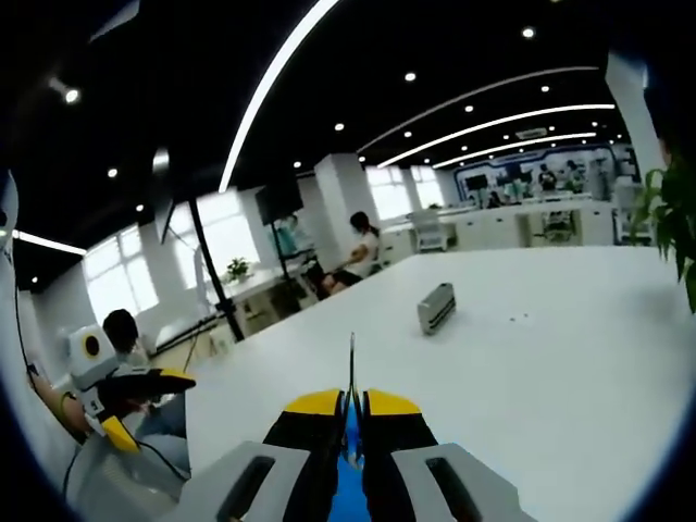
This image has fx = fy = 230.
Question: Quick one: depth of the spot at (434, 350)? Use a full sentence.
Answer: The estimated depth of the spot at (434, 350) from the camera is 1.2 feet.

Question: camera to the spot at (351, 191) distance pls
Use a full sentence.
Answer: From the look of it, the spot at (351, 191) is 13.3 feet from the camera.

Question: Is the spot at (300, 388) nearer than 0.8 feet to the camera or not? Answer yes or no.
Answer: No

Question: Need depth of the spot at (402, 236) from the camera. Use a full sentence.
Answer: The spot at (402, 236) sits 10.7 feet from the camera.

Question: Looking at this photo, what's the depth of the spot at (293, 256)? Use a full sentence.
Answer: The distance from the camera to the spot at (293, 256) is 6.3 feet.

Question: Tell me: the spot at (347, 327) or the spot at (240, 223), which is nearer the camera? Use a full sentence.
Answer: Out of the spot at (347, 327) and the spot at (240, 223), closest to the camera is the spot at (347, 327).

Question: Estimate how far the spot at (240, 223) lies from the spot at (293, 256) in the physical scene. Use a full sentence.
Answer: As the crow flies, the spot at (293, 256) to the spot at (240, 223) is 9.5 feet.

